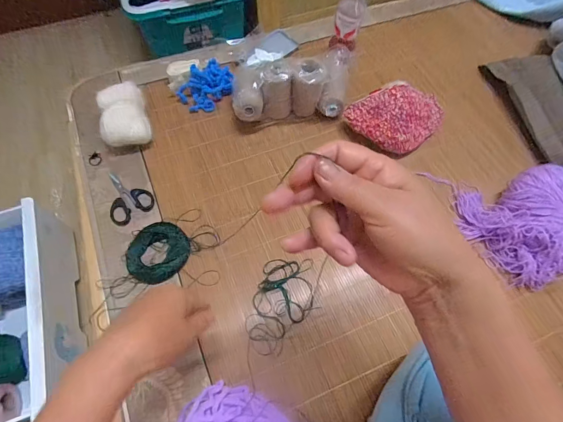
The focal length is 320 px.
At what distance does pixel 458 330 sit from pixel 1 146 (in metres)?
1.772

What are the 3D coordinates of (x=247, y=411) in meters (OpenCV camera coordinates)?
(-0.044, 0.263, 0.420)

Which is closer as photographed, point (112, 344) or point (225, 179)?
point (112, 344)

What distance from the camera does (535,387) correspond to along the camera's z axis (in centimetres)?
20.5

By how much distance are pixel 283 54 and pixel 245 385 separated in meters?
0.677

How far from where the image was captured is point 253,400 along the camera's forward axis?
0.438 m

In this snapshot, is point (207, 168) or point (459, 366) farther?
point (207, 168)

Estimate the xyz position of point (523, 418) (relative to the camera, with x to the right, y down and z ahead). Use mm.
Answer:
(155, 133, 205)

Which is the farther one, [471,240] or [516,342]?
[471,240]

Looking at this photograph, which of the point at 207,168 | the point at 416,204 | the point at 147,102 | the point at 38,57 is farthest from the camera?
the point at 38,57

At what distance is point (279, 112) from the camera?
65.6 cm

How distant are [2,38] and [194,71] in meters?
1.320

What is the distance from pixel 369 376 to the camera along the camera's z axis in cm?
47.1

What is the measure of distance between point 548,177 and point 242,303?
539 millimetres

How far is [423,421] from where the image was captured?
32.9 centimetres

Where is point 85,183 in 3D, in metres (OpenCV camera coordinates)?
(-0.370, -0.052, 0.606)

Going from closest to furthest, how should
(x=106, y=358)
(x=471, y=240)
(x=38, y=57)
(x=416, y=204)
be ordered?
1. (x=416, y=204)
2. (x=106, y=358)
3. (x=471, y=240)
4. (x=38, y=57)

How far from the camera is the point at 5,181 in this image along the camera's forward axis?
1.333 metres

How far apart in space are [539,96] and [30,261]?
1220 mm

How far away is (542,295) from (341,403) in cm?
36.9

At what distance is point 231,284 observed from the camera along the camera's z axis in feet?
1.713

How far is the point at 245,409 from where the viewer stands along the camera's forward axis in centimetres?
42.2

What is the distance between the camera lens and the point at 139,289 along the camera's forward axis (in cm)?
51.3
